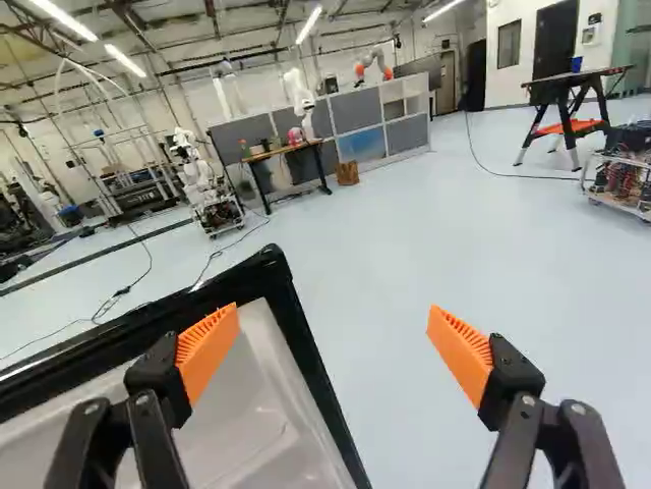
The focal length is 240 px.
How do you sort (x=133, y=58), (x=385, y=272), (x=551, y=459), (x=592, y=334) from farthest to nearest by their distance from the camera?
1. (x=133, y=58)
2. (x=385, y=272)
3. (x=592, y=334)
4. (x=551, y=459)

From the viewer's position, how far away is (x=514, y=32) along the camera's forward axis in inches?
227.13

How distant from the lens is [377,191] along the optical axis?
3101 millimetres

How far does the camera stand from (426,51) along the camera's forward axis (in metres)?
7.198

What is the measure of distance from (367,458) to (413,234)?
1519mm

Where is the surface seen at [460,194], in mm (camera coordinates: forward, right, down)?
(2399, 1231, -632)

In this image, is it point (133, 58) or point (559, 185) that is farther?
point (133, 58)

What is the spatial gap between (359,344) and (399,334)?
0.189 meters

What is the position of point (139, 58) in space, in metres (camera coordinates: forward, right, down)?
(5.715, -4.870, -4.938)

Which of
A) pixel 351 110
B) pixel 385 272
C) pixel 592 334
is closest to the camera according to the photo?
pixel 592 334

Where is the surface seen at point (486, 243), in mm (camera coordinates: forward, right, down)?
(1592, 990, -91)

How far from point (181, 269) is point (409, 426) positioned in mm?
2413

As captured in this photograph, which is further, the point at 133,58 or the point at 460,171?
the point at 133,58

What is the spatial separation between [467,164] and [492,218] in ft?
5.765

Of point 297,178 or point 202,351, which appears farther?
point 297,178

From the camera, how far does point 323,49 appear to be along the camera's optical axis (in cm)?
664.5

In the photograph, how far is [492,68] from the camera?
259.18 inches

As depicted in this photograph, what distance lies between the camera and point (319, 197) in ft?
11.465

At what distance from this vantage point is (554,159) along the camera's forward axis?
2.626 m

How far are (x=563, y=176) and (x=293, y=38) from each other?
24.328ft

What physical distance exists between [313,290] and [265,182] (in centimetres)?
272.3

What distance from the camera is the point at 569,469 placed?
9.0 centimetres

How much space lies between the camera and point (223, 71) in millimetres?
3413
